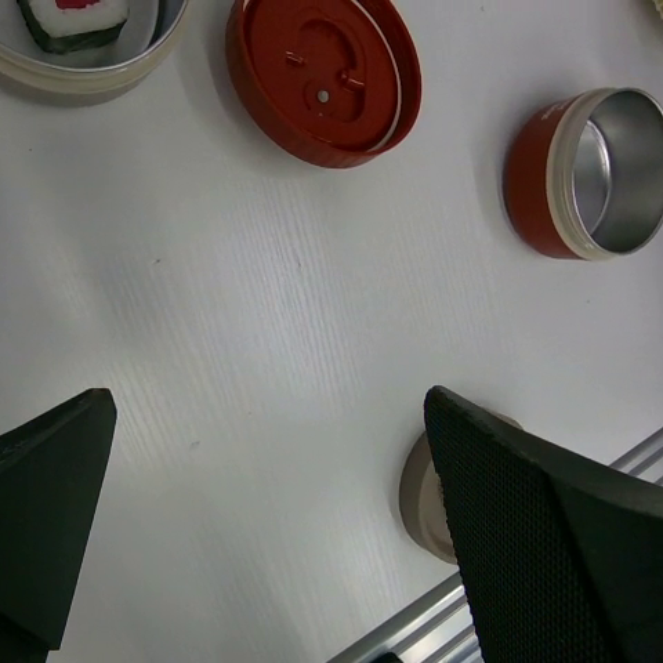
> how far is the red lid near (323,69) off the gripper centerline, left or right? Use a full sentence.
The lateral move that lines the hand up with the red lid near (323,69) is 32 mm to the right.
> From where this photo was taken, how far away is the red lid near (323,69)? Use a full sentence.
The distance between the lens and the red lid near (323,69) is 298 mm.
